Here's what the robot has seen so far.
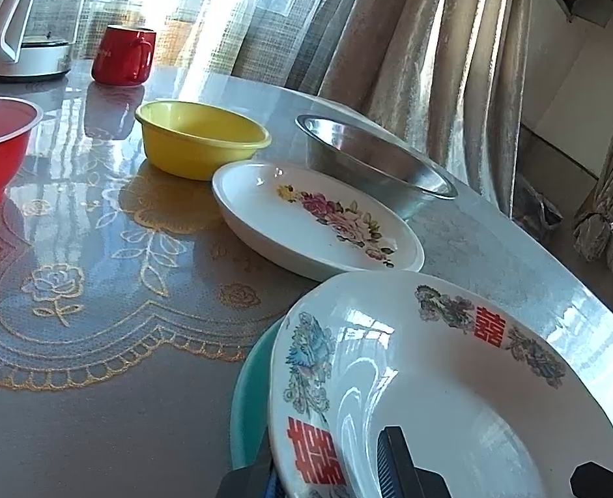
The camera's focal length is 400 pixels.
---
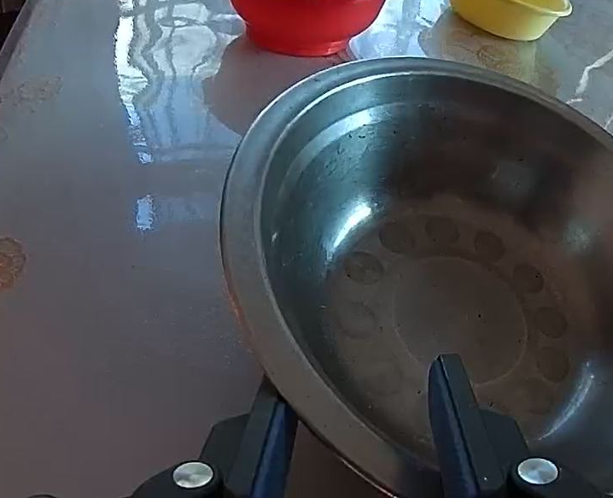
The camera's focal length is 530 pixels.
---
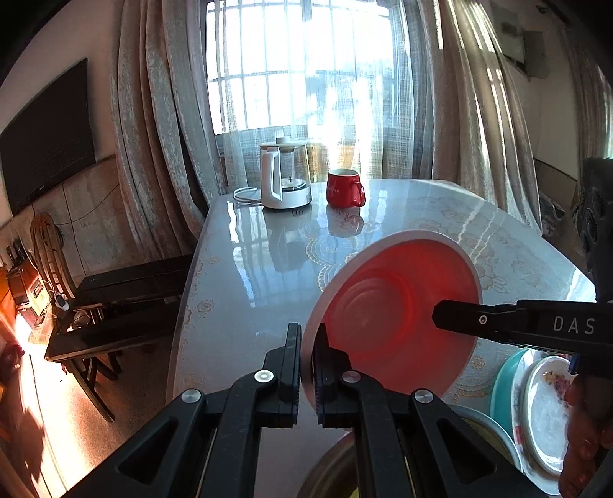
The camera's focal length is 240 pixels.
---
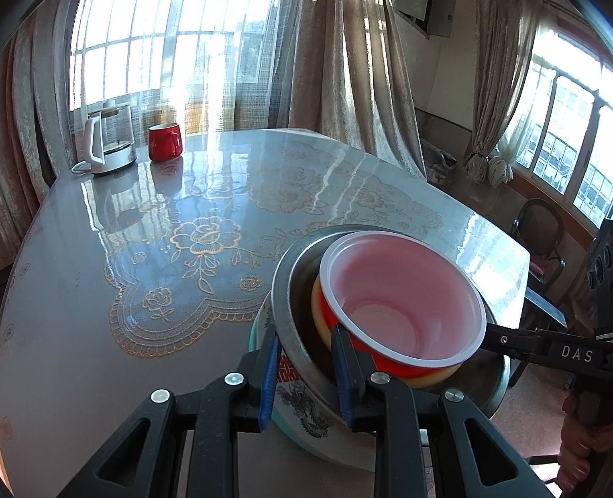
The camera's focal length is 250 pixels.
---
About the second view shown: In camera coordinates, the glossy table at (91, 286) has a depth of 0.184 m.
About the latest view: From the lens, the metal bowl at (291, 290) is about 0.136 m away.
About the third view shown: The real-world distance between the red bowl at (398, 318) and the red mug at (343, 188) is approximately 0.455 m.
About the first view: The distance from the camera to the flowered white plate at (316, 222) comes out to 0.311 m.
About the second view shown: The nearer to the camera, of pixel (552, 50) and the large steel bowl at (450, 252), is the large steel bowl at (450, 252).
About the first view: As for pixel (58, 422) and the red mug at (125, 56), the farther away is the red mug at (125, 56).
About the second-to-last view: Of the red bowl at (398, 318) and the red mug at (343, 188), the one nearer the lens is the red bowl.
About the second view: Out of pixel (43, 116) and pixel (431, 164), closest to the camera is pixel (431, 164).
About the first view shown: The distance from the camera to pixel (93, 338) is 0.151 m.
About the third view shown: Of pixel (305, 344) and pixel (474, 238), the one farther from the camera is pixel (474, 238).
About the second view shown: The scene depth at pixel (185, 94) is 0.267 m.
